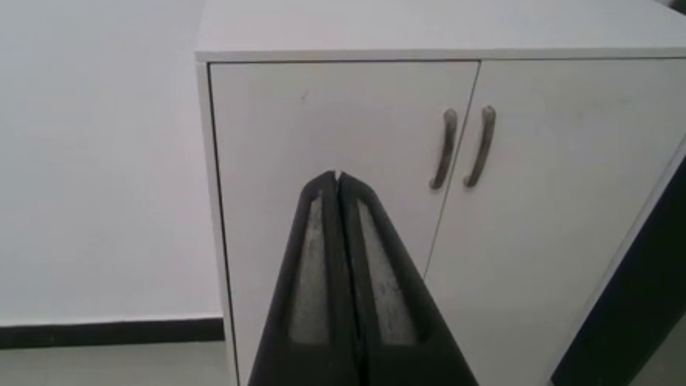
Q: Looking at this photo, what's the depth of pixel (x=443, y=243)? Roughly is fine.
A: Approximately 24 in.
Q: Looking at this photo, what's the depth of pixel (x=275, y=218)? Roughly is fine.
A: Approximately 21 in.
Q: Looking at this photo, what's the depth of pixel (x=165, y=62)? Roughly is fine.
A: Approximately 27 in.
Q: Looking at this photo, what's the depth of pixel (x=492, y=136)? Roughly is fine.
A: Approximately 20 in.
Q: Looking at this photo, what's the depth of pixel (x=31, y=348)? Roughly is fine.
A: Approximately 39 in.
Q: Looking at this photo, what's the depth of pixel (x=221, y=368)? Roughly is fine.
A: Approximately 39 in.
